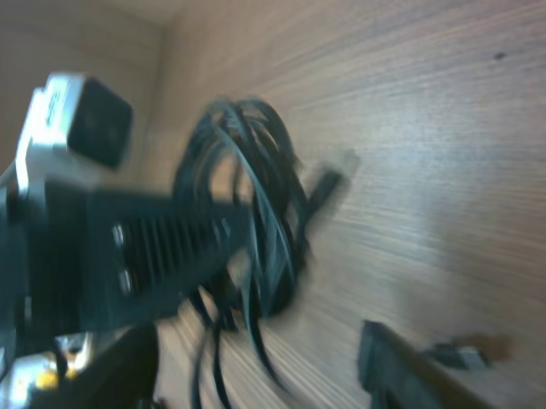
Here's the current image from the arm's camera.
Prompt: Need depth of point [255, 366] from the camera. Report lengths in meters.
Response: 0.385m.

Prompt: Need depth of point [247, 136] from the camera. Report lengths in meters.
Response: 0.165m.

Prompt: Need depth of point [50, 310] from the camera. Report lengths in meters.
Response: 0.147m.

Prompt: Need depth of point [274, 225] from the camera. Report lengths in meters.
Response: 0.157m.

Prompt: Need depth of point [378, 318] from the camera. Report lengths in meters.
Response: 0.263m.

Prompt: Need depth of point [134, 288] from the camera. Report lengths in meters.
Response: 0.154m.

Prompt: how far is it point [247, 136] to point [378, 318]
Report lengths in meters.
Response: 0.171m.

